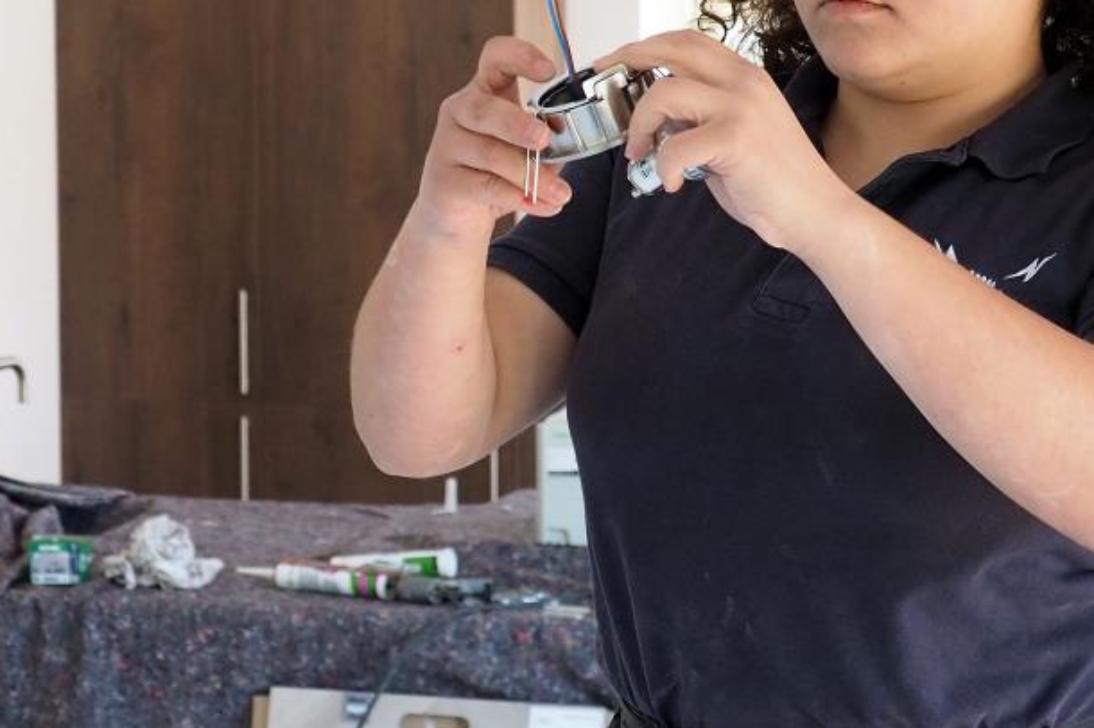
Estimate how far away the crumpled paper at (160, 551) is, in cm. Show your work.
Opposite edges: (97, 562), (224, 562)
Real size ≈ 19.5 cm
Size in the image = 224 - 97 = 127 px
Focal length ≈ 2670 px
Depth = focal length × real size / size in the image = 2670 × 19.5 / 127 = 410.0 cm
